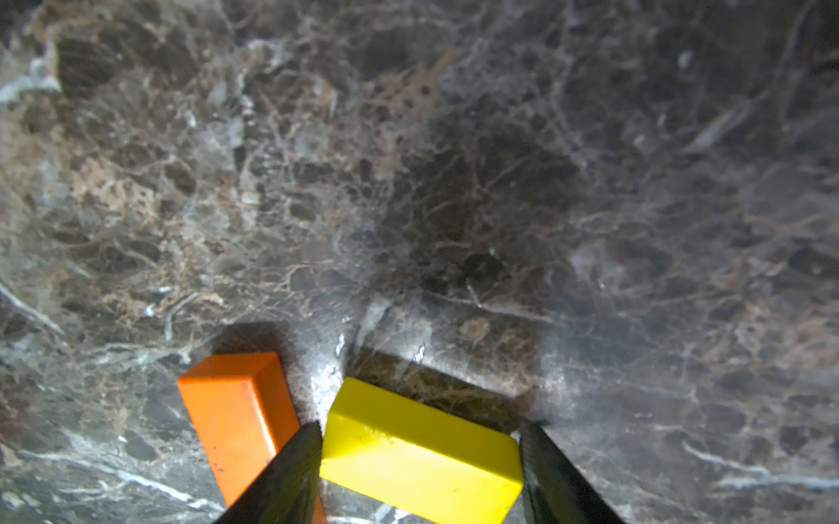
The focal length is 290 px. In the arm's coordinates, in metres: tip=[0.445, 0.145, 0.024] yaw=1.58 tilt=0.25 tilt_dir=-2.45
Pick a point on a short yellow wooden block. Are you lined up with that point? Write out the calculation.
Short yellow wooden block: at (422, 458)
Where the gripper would land: (417, 437)
Gap right in the picture: about 0.003 m
Gap up in the picture: about 0.000 m
Picture right, in the arm's axes = (cos(yaw), sin(yaw)) = (cos(1.58), sin(1.58)) = (-0.009, 1.000)
Picture up, in the arm's axes = (-sin(yaw), cos(yaw)) = (-1.000, -0.009)
Move = gap right * picture right + gap up * picture up = 0.003 * (-0.009, 1.000) + 0.000 * (-1.000, -0.009) = (0.000, 0.003) m
Target = tip + move = (0.445, 0.145) + (0.000, 0.003) = (0.445, 0.148) m
Distance to move = sqrt(0.000^2 + 0.003^2) = 0.003 m
Lined up (within 0.02 m)? 0.003 < 0.02, so yes
